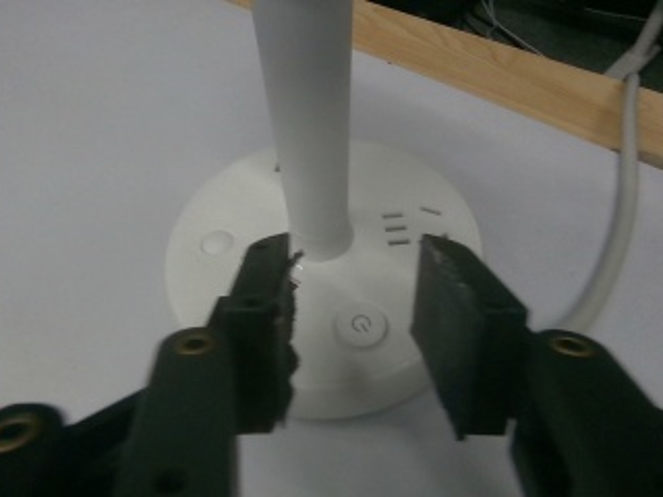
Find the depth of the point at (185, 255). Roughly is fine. 0.16 m
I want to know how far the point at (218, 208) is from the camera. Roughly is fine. 0.18 m
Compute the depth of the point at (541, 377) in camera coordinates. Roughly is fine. 0.07 m
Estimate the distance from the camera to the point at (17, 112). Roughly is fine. 0.27 m
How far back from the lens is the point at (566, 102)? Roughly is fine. 0.30 m
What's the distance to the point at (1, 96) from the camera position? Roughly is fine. 0.29 m
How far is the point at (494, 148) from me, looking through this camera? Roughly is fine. 0.24 m
